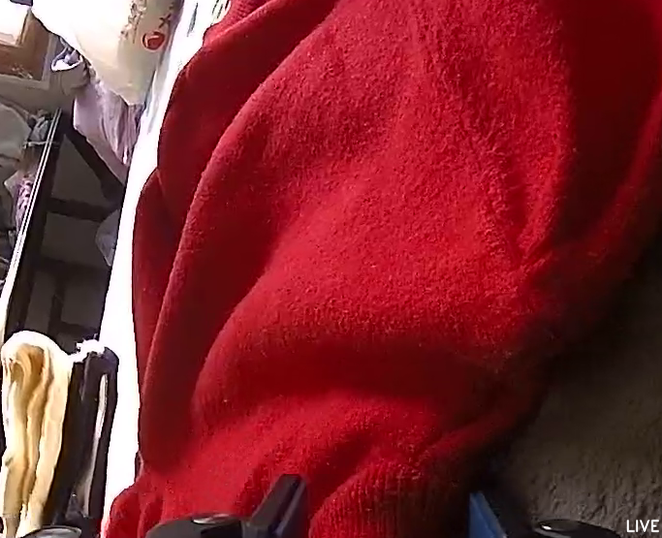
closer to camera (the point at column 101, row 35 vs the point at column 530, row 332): The point at column 530, row 332.
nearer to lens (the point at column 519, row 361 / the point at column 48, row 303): The point at column 519, row 361.
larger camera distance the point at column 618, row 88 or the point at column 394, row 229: The point at column 394, row 229.
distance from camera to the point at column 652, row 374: 0.112 m.
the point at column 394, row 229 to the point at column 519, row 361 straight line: 0.040 m.
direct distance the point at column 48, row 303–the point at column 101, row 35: 1.335 m.
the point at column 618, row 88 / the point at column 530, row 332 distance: 0.047 m.
